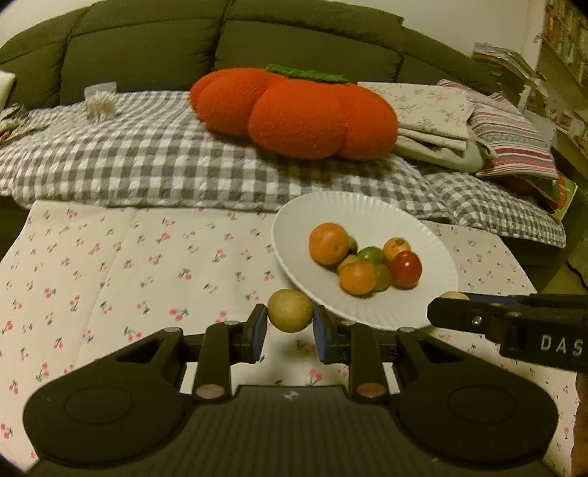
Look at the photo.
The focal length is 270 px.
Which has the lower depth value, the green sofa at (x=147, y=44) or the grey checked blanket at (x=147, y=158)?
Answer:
The grey checked blanket.
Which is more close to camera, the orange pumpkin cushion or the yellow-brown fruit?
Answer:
The yellow-brown fruit.
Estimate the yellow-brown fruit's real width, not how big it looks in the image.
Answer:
2.7 cm.
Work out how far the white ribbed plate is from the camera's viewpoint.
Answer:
34.8 cm.
